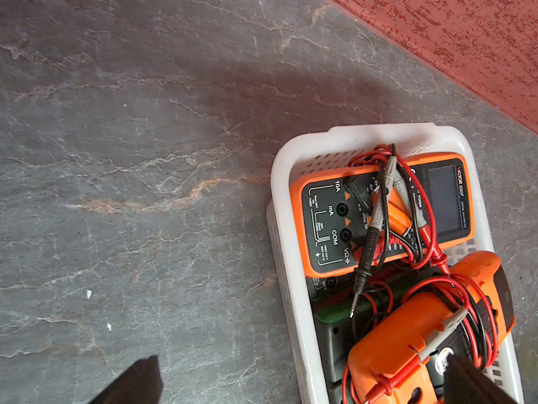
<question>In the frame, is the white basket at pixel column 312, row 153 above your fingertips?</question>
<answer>yes</answer>
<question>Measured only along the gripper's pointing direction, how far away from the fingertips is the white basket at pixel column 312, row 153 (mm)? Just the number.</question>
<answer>160</answer>
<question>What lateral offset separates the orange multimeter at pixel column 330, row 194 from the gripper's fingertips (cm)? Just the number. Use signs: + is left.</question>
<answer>-2.3</answer>
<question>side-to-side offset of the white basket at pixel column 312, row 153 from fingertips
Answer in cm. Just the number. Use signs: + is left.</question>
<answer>-1.0</answer>
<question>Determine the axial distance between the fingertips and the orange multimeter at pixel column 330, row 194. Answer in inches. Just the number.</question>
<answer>5.5</answer>
